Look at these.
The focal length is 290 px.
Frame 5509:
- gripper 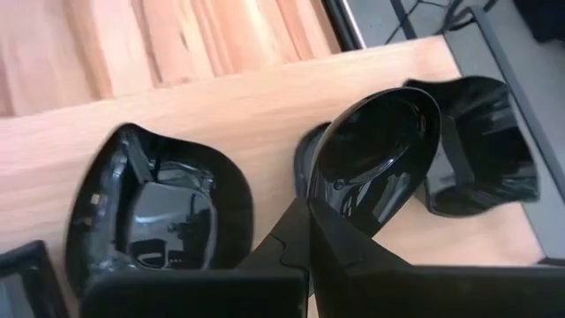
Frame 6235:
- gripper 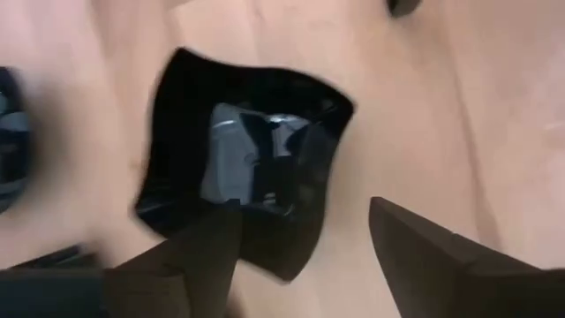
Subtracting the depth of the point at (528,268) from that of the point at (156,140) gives 0.060 metres.
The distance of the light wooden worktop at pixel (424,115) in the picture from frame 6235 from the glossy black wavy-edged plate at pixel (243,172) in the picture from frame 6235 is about 0.093 metres.
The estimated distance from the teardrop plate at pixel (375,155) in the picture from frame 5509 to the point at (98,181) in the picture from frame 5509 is 0.130 metres.
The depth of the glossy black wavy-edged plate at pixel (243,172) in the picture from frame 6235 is 0.113 metres.
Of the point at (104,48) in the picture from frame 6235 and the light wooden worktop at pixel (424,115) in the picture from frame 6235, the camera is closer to the light wooden worktop at pixel (424,115) in the picture from frame 6235.
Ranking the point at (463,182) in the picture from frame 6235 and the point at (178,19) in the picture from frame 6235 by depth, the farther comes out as the point at (178,19) in the picture from frame 6235.
